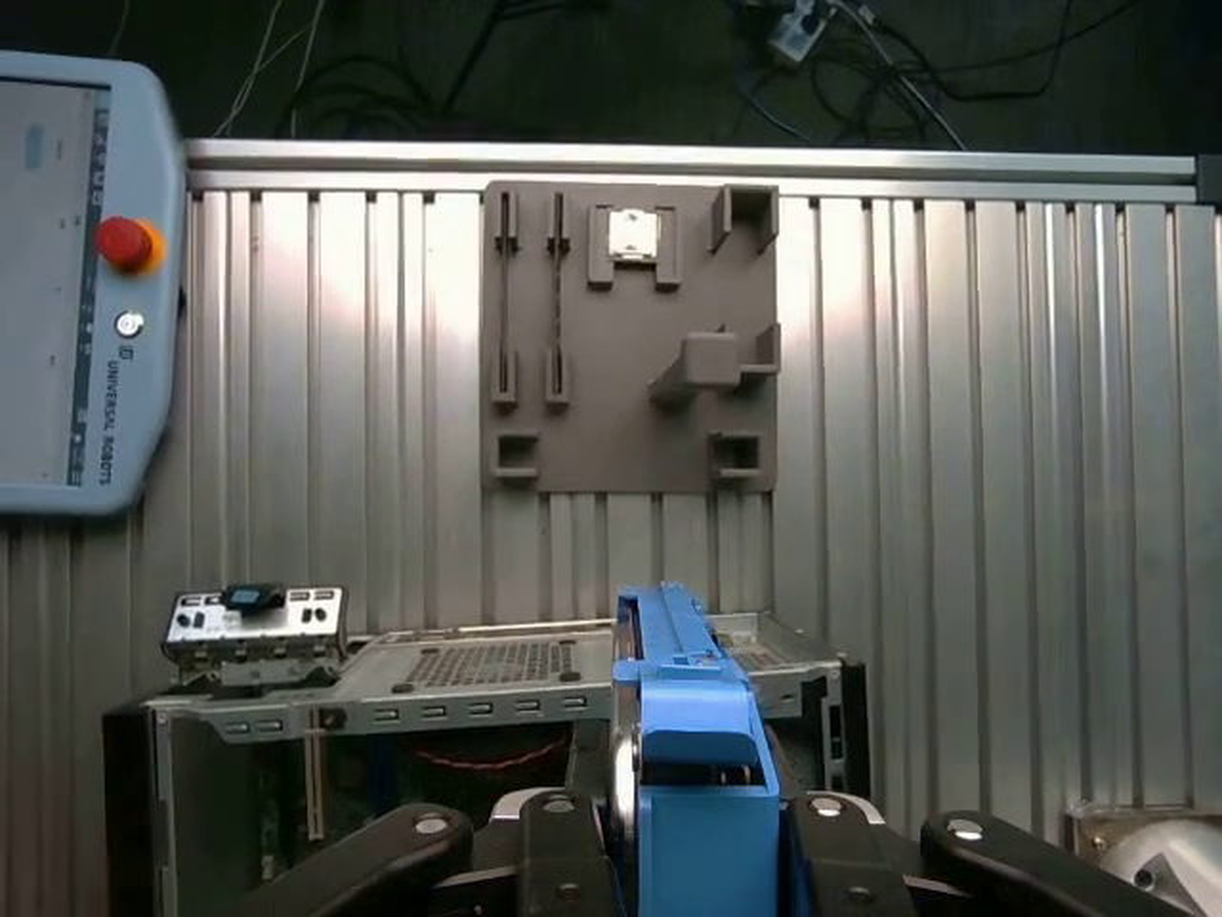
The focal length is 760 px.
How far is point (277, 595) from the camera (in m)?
0.390
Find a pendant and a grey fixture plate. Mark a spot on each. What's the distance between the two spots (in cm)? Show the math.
Pendant: at (77, 287), depth ≈ 48.2 cm
Grey fixture plate: at (631, 335), depth ≈ 52.9 cm
Offset across the image ≈ 35.9 cm
Depth offset = 52.9 - 48.2 = 4.7 cm
Total distance = √(offset across the image² + depth offset²) = √(35.9² + 4.7²) = 36.2 cm
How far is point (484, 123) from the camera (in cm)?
136.1
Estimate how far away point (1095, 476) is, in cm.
55.4
